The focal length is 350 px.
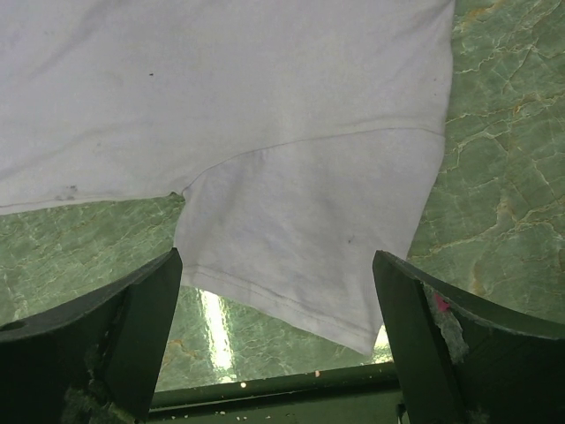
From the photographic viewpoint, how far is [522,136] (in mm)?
280

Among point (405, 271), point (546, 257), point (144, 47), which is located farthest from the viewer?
point (144, 47)

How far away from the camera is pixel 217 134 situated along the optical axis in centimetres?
30.3

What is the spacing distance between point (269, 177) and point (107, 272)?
169 millimetres

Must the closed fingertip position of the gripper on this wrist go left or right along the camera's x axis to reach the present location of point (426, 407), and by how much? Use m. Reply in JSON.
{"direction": "right", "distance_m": 0.044}

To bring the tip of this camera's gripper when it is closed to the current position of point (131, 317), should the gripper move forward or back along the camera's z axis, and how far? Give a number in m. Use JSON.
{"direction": "back", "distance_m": 0.048}

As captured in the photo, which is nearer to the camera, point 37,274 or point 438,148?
point 438,148

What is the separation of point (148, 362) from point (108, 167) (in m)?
0.244

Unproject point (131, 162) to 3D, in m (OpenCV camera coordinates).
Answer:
(-0.134, -0.045, 0.309)

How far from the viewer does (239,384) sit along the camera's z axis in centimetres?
29.3

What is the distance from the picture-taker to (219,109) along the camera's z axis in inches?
11.97

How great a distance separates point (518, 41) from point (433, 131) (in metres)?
0.103

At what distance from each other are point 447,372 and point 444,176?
230mm

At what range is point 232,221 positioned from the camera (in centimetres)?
29.9

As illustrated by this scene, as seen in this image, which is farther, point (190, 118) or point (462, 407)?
point (190, 118)

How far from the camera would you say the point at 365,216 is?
11.35 inches

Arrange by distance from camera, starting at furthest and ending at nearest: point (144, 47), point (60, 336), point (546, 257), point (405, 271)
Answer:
point (144, 47) > point (546, 257) > point (405, 271) > point (60, 336)

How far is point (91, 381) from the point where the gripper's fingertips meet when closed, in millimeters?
83

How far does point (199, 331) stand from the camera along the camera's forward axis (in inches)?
11.69

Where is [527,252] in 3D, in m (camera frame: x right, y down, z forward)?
(0.199, 0.032, 0.275)

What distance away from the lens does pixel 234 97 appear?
303 mm

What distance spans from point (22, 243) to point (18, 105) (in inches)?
5.08

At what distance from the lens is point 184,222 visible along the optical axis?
303 mm

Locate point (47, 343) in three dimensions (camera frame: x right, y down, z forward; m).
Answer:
(-0.045, 0.025, 0.065)

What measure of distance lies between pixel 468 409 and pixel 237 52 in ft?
1.003

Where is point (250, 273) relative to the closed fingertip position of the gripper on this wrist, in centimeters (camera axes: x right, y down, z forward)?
(-2.4, 3.1, 14.6)

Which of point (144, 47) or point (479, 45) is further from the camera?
point (144, 47)
